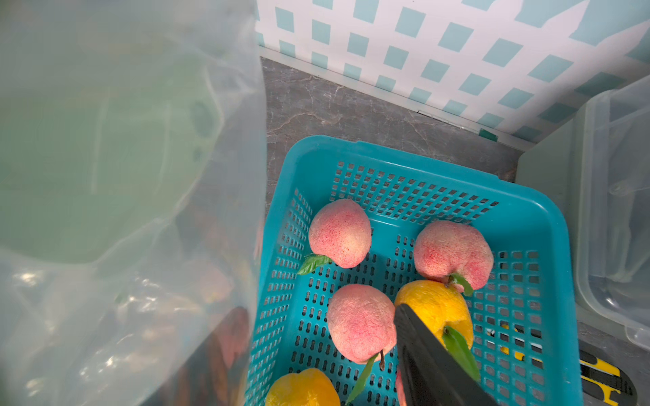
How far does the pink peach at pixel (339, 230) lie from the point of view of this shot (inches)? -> 9.3 inches or so.
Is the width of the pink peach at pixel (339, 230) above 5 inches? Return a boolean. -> False
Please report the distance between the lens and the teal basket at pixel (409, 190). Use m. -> I'd estimate 0.247 metres.
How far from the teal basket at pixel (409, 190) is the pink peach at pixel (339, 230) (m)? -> About 0.087 metres.
